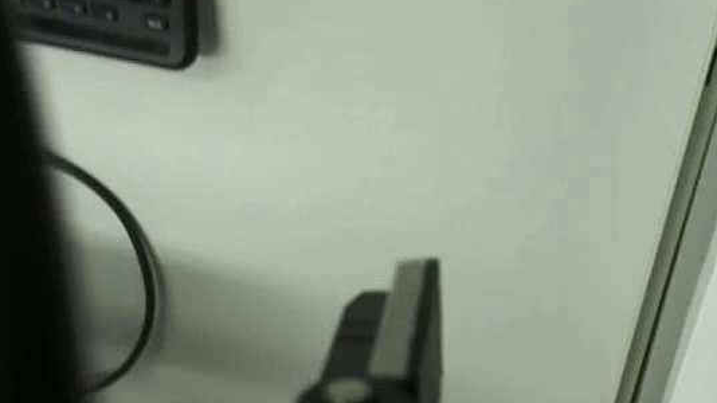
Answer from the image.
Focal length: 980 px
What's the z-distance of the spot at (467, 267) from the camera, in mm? 645 millimetres
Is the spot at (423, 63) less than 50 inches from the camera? Yep
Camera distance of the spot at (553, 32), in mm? 529 millimetres
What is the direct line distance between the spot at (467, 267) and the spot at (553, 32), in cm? 18.2 centimetres
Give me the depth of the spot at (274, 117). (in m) 0.631 metres
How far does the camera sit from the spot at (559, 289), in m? 0.629 metres
